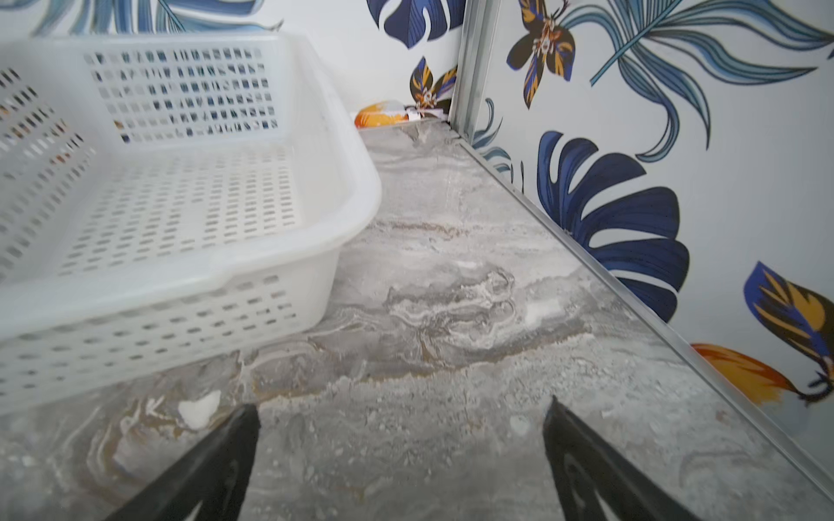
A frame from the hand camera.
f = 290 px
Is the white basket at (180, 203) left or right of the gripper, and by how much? Left: 219 millimeters.
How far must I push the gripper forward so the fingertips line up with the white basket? Approx. 208 millimeters.
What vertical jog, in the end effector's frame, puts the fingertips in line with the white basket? Up: 4 millimeters.
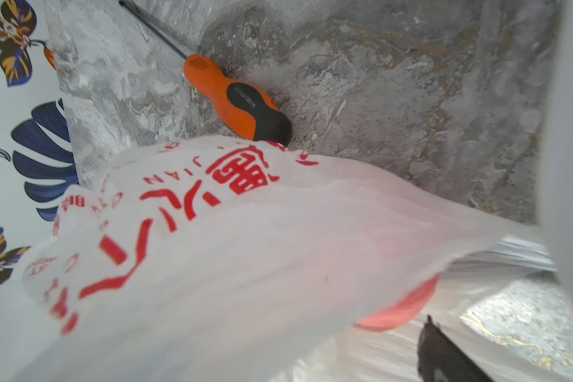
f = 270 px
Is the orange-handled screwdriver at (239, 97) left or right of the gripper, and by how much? Left: 45 millimeters.
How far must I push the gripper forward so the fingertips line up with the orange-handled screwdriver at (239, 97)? Approx. 117 millimeters.
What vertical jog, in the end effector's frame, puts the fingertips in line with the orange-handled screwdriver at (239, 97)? Up: 60 millimeters.
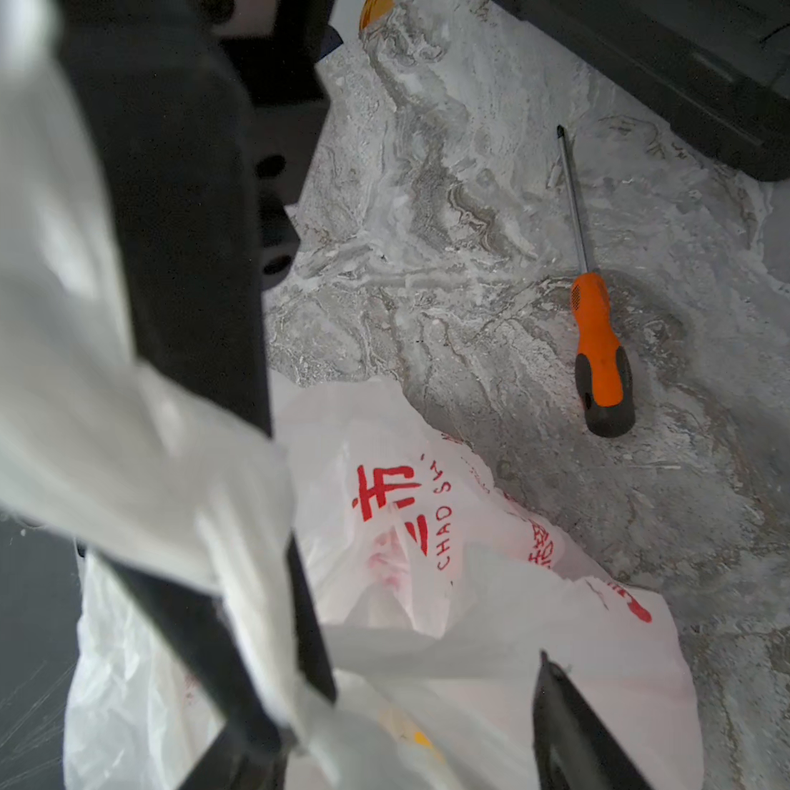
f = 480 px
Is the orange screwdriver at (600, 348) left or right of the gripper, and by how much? Right: 115 millimeters.
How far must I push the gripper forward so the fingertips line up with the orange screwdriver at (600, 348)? Approx. 229 millimeters.
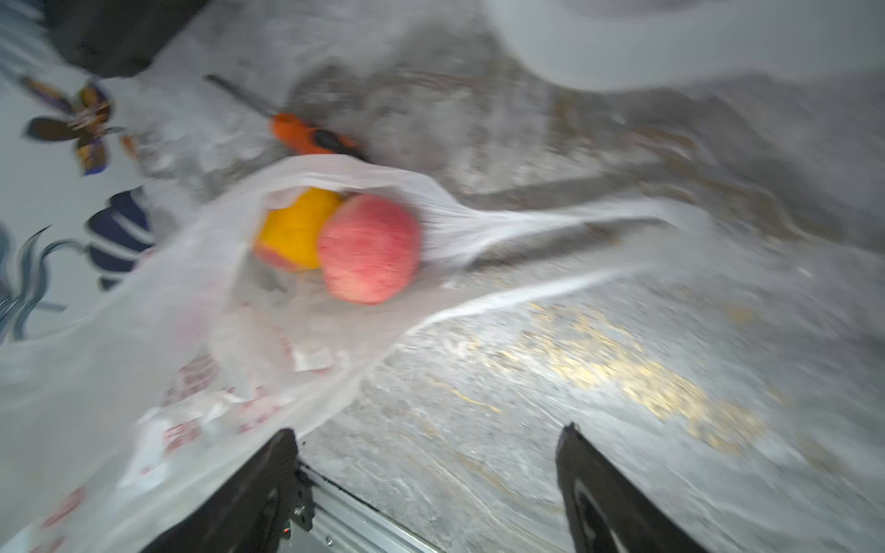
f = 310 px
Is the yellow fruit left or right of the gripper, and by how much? Left: 93 millimeters.
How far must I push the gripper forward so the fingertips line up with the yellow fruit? Approx. 141 millimeters.
